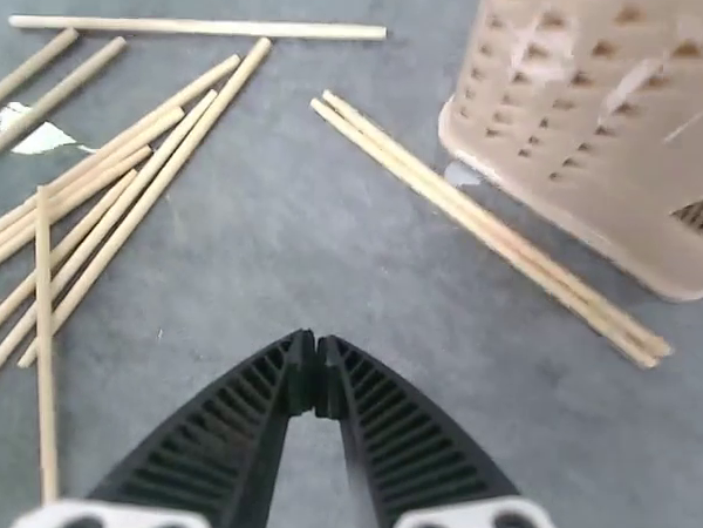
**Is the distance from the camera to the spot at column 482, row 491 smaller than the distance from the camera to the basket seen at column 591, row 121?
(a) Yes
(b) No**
(a) Yes

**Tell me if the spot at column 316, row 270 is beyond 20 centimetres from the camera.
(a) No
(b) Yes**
(b) Yes

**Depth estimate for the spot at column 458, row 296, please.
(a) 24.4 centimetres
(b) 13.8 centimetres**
(a) 24.4 centimetres

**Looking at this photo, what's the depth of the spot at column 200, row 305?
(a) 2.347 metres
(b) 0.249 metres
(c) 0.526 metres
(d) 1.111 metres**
(b) 0.249 metres

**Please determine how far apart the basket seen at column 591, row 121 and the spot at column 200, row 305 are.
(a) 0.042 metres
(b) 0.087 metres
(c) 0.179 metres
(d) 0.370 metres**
(c) 0.179 metres

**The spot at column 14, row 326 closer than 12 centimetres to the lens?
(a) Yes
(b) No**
(b) No

